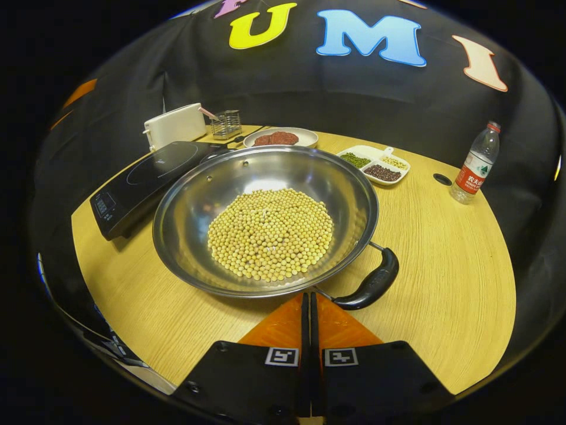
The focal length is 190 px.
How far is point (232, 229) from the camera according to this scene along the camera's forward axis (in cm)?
26.0

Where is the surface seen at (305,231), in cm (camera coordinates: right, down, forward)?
(3.0, 2.9, 24.8)

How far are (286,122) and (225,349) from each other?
786 millimetres

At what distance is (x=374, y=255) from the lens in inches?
8.79

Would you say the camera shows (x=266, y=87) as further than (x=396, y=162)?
Yes

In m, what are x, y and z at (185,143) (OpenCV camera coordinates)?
(-0.294, -0.228, 0.473)

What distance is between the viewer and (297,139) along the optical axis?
52.9cm

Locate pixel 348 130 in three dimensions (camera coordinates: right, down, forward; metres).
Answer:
(0.221, -0.332, 0.582)

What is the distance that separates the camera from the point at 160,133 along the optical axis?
0.49m

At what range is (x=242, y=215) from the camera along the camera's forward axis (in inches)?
10.99

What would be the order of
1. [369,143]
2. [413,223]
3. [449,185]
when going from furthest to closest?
[369,143], [449,185], [413,223]

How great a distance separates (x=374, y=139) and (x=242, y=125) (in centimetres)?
56.2

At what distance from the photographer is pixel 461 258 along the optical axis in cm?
18.6

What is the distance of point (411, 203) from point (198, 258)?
1.202 ft

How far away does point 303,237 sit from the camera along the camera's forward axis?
0.24 meters

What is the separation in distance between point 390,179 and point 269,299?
13.26 inches

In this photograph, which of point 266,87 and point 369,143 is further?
point 266,87

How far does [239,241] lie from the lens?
245mm

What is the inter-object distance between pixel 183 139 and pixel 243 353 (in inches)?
29.11

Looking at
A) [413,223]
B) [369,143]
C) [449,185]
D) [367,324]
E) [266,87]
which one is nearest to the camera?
[367,324]

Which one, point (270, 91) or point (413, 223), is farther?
point (270, 91)

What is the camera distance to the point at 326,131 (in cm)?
63.0

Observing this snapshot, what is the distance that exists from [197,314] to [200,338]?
0.111 ft
